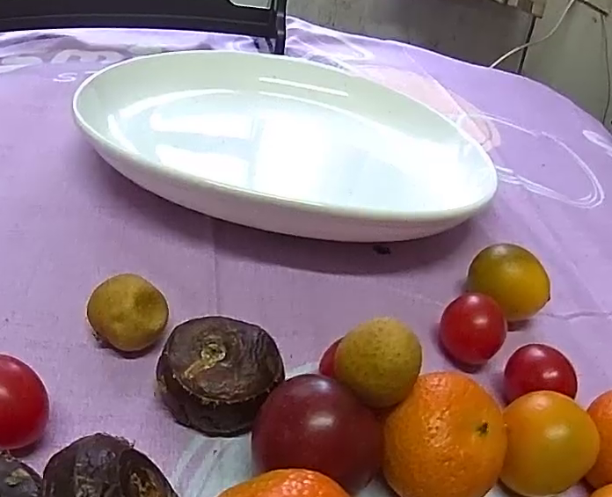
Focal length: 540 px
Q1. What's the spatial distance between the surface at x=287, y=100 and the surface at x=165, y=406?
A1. Approx. 291mm.

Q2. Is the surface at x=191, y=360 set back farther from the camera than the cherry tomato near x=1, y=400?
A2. Yes.

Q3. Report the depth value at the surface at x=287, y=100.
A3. Approx. 405mm.

